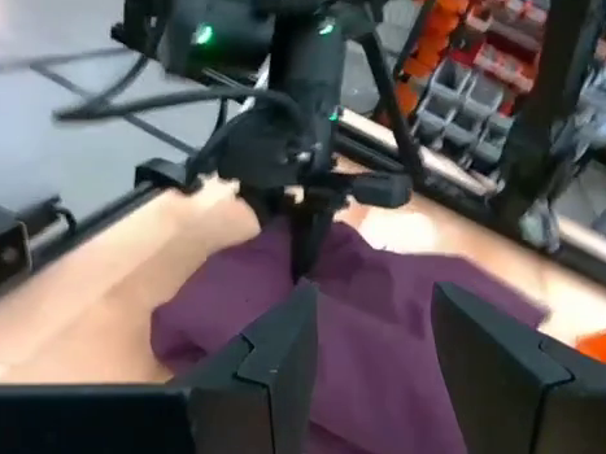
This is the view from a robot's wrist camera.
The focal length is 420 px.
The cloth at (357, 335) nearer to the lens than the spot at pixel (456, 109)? yes
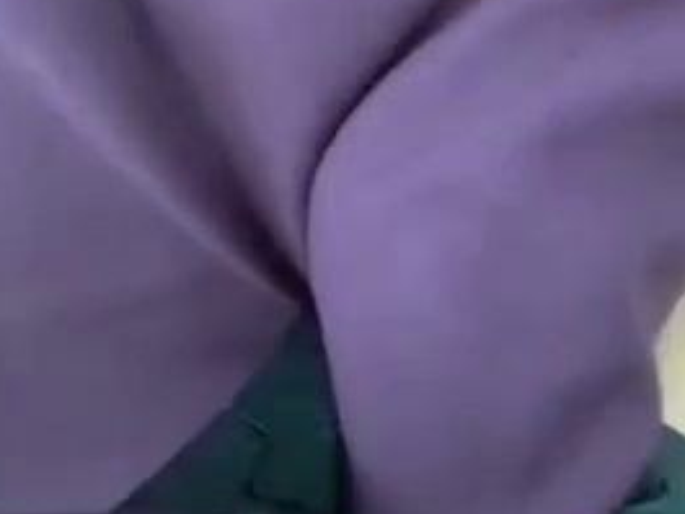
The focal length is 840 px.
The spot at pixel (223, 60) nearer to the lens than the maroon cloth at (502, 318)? no
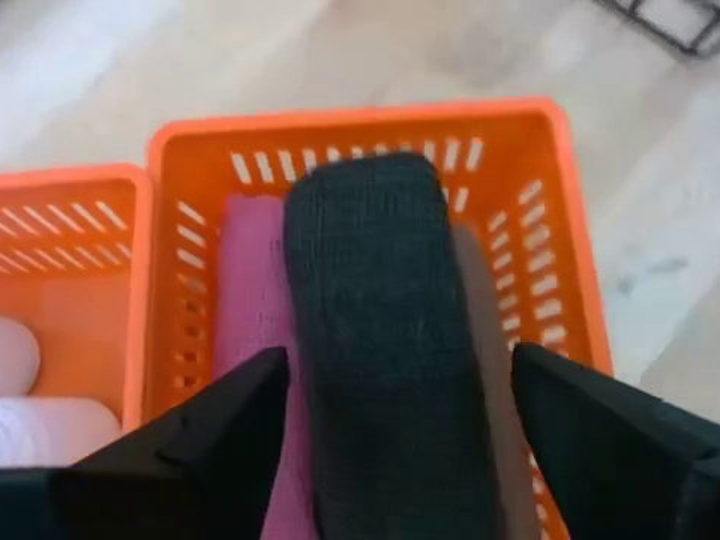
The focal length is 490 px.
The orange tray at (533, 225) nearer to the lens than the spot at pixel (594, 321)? no
